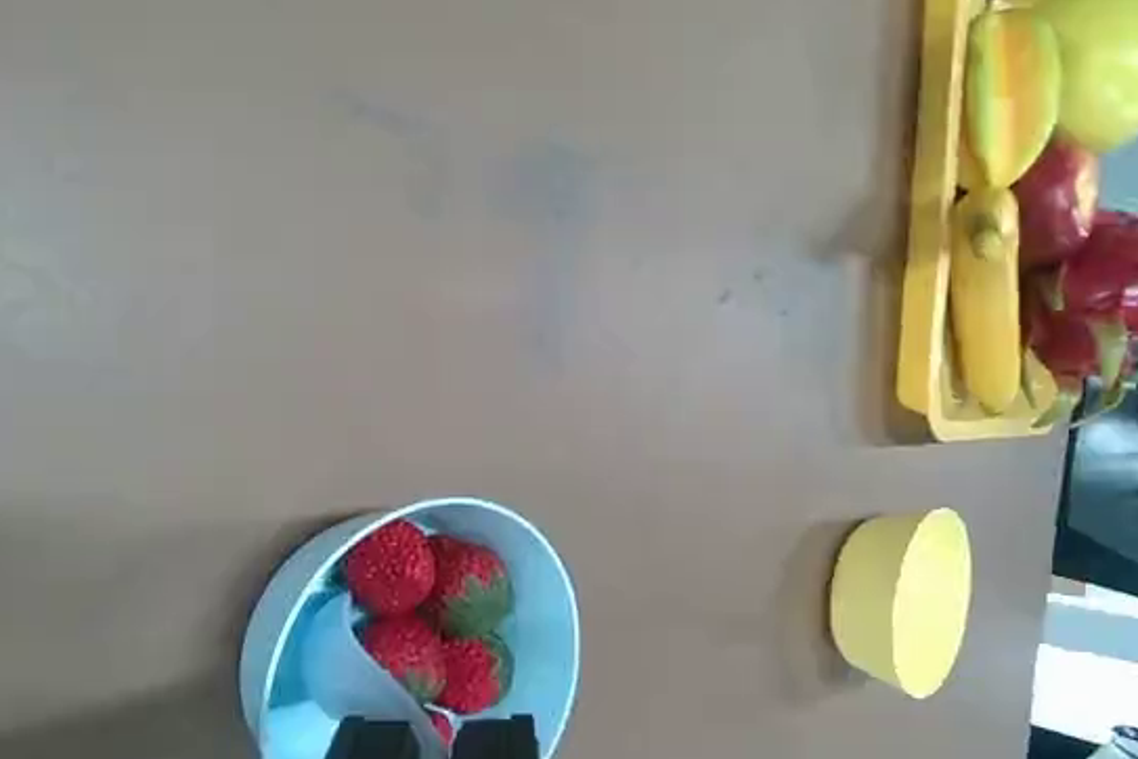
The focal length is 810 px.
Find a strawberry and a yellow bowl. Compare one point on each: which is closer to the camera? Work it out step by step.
Strawberry: pixel (470, 598), depth ≈ 27.2 cm
Yellow bowl: pixel (904, 567), depth ≈ 46.4 cm
Compare the depths: 27.2 < 46.4
Closer: strawberry
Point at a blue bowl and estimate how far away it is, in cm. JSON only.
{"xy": [294, 732], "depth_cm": 23.6}
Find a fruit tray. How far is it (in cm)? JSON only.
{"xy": [931, 388], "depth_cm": 50.5}
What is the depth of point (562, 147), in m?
0.326
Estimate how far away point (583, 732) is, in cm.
37.3
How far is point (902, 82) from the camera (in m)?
0.499
